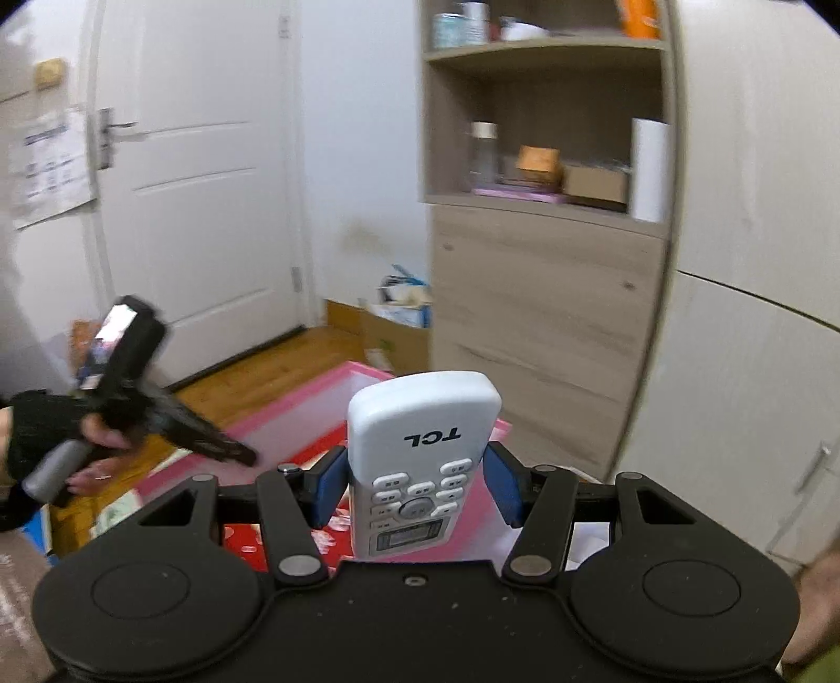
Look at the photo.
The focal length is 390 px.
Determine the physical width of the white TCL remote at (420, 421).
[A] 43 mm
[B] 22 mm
[A]

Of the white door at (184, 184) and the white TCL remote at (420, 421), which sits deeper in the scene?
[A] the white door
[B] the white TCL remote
[A]

